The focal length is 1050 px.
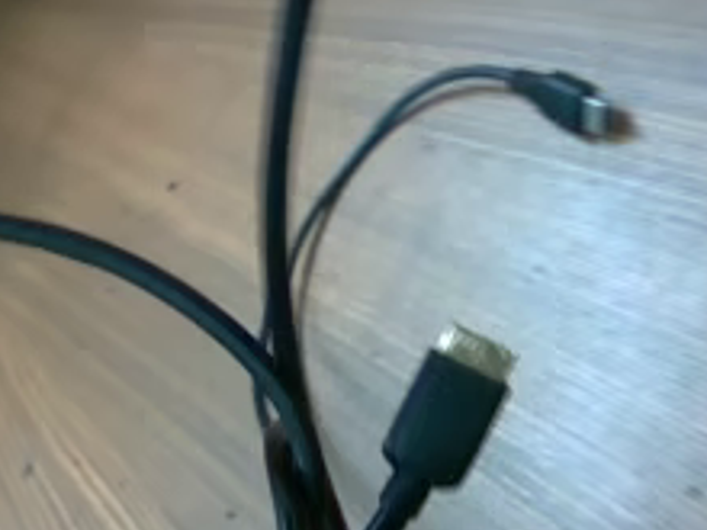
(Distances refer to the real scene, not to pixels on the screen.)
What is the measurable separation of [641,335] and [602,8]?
6.14 inches

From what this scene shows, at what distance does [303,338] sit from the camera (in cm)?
49.8

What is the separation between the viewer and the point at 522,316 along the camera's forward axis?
42.8 cm

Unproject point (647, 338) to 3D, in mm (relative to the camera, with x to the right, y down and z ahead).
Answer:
(98, 25, 392)

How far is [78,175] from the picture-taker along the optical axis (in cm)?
71.0

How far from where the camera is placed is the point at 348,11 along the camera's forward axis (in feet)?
1.94

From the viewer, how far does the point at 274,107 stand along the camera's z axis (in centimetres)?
57.3

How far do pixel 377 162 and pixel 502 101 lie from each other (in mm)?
68

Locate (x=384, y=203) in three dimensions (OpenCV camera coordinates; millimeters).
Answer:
(12, -29, 503)

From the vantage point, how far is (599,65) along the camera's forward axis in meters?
0.46

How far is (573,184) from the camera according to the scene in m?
0.44

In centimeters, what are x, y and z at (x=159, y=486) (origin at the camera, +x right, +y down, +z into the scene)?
(-9.8, 11.0, 51.6)

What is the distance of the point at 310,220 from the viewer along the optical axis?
20.94 inches

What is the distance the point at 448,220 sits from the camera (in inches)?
18.68
